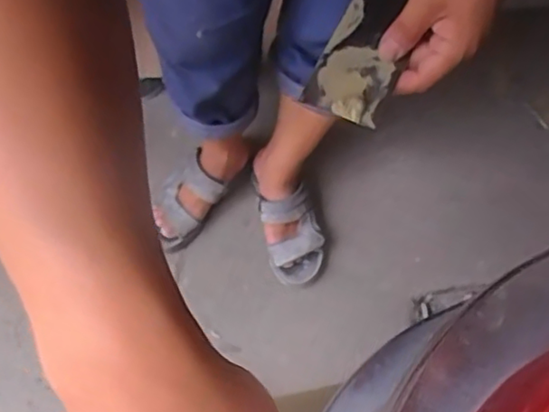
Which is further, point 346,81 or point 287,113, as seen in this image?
point 287,113

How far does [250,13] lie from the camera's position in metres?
0.71

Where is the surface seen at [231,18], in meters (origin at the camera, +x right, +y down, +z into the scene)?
(-0.047, -0.205, 0.701)

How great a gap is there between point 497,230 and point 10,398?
0.95 m

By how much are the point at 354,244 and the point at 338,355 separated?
220 millimetres

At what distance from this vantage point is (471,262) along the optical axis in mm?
1166

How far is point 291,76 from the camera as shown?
0.87 metres

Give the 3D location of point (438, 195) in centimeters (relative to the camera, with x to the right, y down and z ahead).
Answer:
(34.0, -2.0, 125.8)

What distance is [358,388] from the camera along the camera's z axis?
0.23m

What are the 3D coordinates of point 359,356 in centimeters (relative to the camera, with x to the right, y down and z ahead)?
(15.3, 26.9, 106.7)

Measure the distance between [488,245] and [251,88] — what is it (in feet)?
1.92

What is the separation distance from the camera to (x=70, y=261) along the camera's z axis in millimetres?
209

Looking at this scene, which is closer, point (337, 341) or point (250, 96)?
point (250, 96)

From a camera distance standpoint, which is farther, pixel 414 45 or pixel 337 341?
pixel 337 341

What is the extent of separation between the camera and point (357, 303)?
1109 millimetres

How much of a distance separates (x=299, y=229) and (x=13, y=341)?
0.51 meters

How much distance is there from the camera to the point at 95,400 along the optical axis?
0.21 meters

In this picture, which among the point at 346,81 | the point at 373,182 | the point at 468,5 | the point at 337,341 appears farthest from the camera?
the point at 373,182

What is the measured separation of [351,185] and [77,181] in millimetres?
1031

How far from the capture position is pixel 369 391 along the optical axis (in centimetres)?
23.1

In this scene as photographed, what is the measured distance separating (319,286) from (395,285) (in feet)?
0.48

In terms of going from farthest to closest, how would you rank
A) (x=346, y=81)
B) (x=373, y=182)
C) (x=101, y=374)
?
(x=373, y=182)
(x=346, y=81)
(x=101, y=374)

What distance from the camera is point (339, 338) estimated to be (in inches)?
42.13
